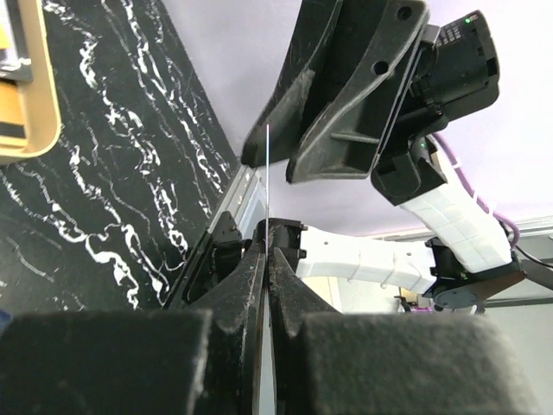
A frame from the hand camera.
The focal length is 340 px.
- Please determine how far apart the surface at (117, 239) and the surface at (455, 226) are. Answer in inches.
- 15.0 inches
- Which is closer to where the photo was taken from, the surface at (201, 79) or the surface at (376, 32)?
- The surface at (376, 32)
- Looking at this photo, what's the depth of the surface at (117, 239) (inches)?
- 14.7 inches
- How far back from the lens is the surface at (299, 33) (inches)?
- 7.0 inches
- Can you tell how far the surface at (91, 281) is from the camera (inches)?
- 13.1 inches
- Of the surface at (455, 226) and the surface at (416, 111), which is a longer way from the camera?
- The surface at (455, 226)
